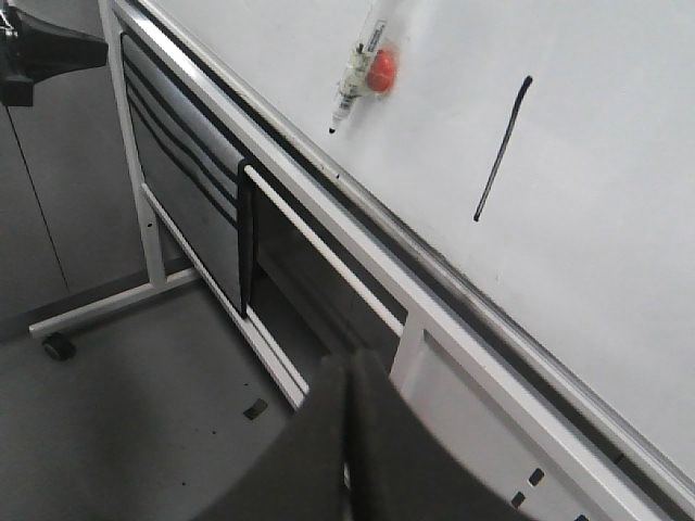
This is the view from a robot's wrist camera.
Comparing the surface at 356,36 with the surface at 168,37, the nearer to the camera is the surface at 356,36.
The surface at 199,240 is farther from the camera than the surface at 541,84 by 23.9 in.
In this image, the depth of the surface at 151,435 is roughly 45.9 in.
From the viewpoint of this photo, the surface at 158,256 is 51.4 in away.
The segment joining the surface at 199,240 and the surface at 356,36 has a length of 22.8 in.
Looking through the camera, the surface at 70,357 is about 50.3 in away.
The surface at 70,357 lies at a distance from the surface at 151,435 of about 11.8 in.
